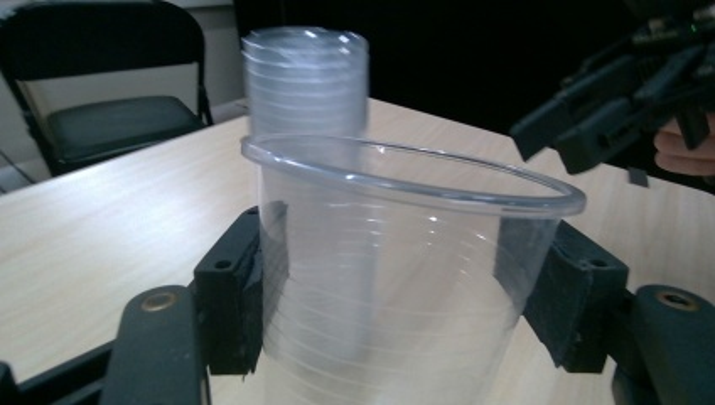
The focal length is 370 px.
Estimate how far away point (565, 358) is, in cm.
7.5
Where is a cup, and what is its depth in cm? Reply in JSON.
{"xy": [408, 230], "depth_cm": 5.8}
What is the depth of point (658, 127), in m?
0.185
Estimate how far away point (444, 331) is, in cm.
6.5
